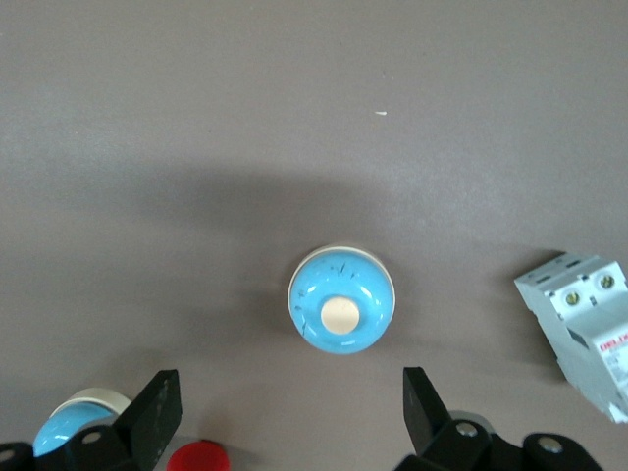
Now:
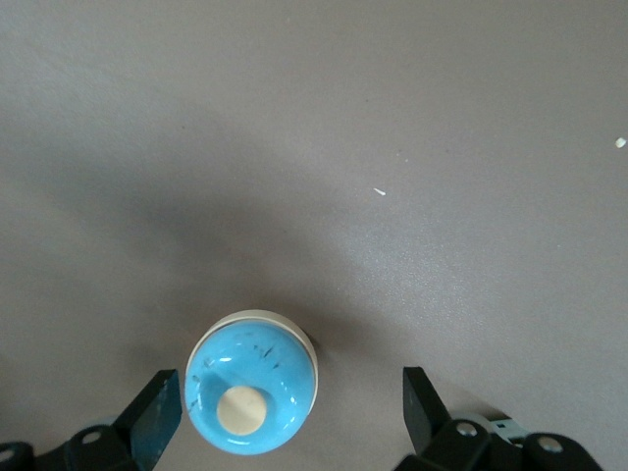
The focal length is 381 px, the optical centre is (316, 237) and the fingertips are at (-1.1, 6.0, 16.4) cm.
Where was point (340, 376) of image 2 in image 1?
[408, 272]
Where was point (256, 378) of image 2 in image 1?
[341, 290]
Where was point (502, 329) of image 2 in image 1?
[531, 182]
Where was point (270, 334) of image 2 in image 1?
[338, 255]
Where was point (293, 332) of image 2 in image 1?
[356, 249]
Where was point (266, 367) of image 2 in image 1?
[345, 279]
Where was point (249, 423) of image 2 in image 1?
[349, 322]
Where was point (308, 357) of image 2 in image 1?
[375, 263]
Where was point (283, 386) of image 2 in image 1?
[363, 289]
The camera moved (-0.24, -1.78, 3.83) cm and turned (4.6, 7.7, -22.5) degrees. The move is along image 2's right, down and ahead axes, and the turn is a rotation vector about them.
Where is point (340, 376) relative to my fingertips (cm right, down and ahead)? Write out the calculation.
Match in image 1: (408, 272)
Lens distortion: small
With the camera's turn undone = (408, 272) rotated by (-4.6, -7.7, 22.5) degrees = (331, 324)
Disparity in y = 324 - 376 = -52 px
Pixels from centre = 324 - 237 = 87 px
Depth = (focal length · move down - pixels from centre · move ahead) / disparity = (381 · (-1.78) - 87 · 3.83) / (-52) = (-678.18 - 333.21) / (-52) = -1011.39 / (-52) = 19.4 cm
Right of the camera = (x - centre x) · depth / focal length = (340 - 316) · 19.4 / 381 = 1.2 cm
Down from the camera = (y - centre y) · depth / focal length = (376 - 237) · 19.4 / 381 = 7.1 cm
Offset = (right, down, depth) - fingertips = (1.2, 7.1, 19.4) - (-1.1, 6.0, 16.4) = (2.3, 1.1, 3.0) cm
Between the fingers? no
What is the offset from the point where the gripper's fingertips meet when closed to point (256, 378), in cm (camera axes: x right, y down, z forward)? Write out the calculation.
Match in image 1: (341, 290)
Lens distortion: small
With the camera's turn undone = (341, 290) rotated by (-4.6, -7.7, 22.5) degrees = (262, 317)
Disparity in y = 317 - 378 = -61 px
Pixels from centre = 317 - 237 = 80 px
Depth = (focal length · move down - pixels from centre · move ahead) / disparity = (381 · (-1.78) - 80 · 3.83) / (-61) = (-678.18 - 306.4) / (-61) = -984.58 / (-61) = 16.1 cm
Right of the camera = (x - centre x) · depth / focal length = (256 - 316) · 16.1 / 381 = -2.5 cm
Down from the camera = (y - centre y) · depth / focal length = (378 - 237) · 16.1 / 381 = 6.0 cm
Offset = (right, down, depth) - fingertips = (-2.5, 6.0, 16.1) - (-1.1, 6.0, 16.4) = (-1.4, 0.0, -0.3) cm
Between the fingers? yes
